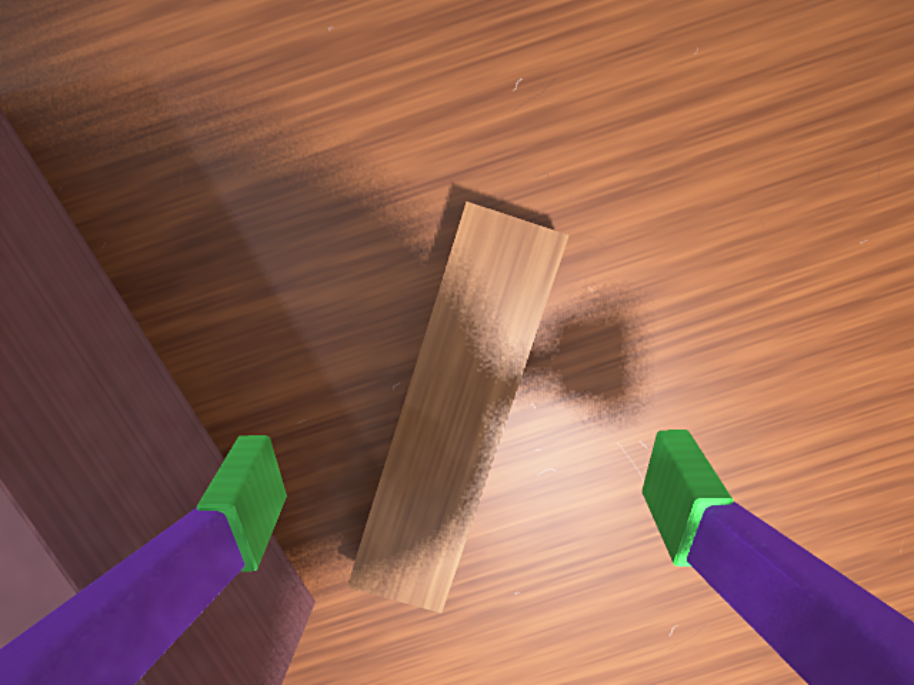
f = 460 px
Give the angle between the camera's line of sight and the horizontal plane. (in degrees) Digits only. 83
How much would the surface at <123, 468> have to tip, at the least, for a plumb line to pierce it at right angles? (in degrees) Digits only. 90
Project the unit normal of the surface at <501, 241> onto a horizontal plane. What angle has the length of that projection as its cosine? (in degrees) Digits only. 90
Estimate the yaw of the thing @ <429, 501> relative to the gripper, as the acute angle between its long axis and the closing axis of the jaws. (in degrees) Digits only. 71
